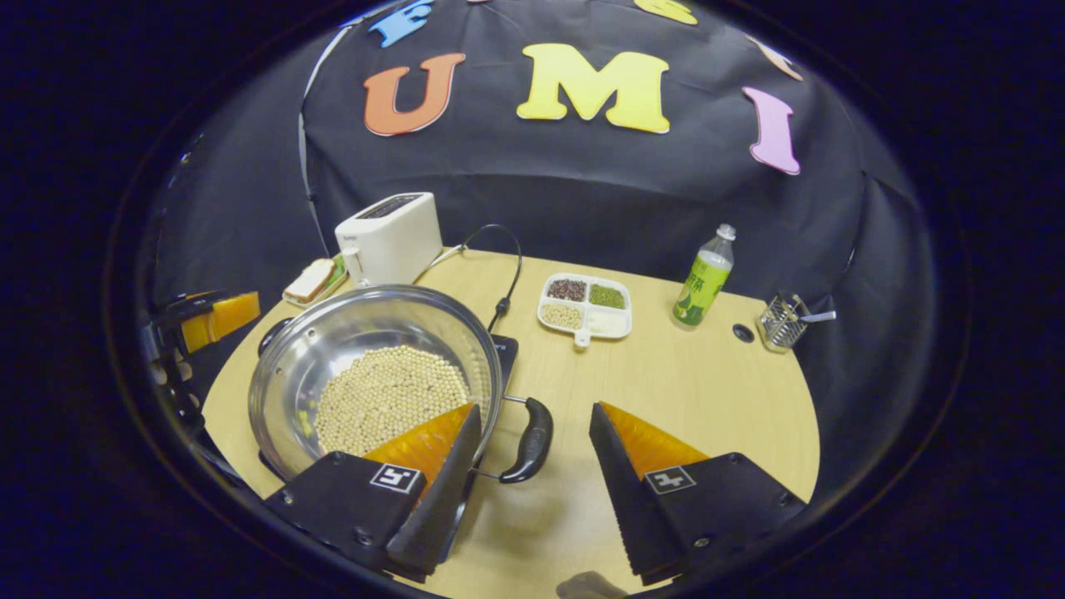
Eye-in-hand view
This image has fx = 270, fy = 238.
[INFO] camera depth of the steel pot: 10 inches
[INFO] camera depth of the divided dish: 18 inches
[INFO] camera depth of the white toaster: 15 inches
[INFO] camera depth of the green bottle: 14 inches
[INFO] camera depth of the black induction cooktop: 13 inches
